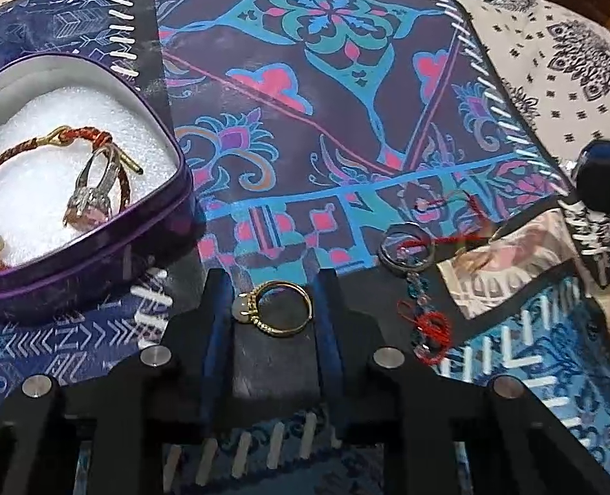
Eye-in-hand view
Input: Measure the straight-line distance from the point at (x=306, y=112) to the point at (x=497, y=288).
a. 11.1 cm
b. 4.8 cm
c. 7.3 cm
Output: a
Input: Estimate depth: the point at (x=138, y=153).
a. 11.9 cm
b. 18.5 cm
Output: a
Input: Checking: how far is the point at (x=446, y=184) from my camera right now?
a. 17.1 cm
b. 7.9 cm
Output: a
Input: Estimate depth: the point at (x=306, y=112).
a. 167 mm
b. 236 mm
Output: a
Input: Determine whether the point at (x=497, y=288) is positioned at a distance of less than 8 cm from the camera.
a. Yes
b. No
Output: b
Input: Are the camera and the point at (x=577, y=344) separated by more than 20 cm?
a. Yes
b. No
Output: b
